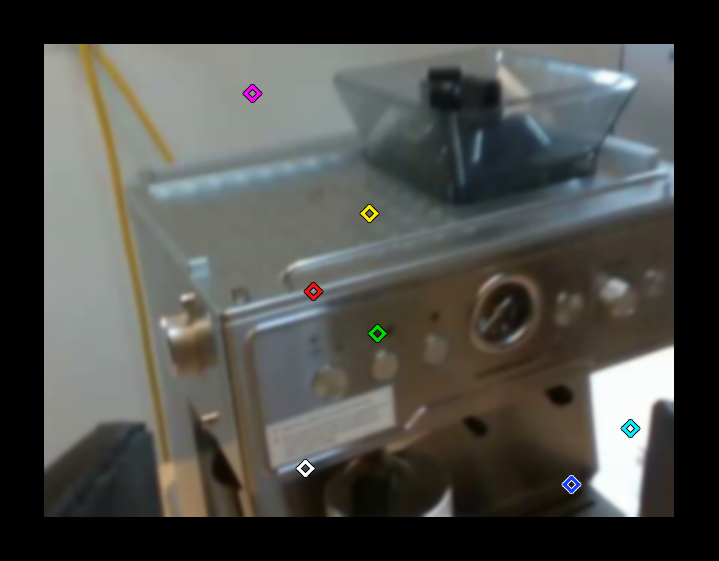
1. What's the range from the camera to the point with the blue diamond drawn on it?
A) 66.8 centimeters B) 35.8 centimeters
A
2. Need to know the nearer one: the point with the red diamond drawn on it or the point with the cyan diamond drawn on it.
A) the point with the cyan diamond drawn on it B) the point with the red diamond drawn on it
B
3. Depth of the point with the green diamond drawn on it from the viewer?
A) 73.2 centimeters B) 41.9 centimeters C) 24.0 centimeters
B
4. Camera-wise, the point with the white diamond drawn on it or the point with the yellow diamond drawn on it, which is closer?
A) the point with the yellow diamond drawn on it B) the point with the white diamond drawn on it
B
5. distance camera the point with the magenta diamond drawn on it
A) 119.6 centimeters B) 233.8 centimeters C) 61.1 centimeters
A
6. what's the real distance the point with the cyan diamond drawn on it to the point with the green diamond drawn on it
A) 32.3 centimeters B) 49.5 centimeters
B
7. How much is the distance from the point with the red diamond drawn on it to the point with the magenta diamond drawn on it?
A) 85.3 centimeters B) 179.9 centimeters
A
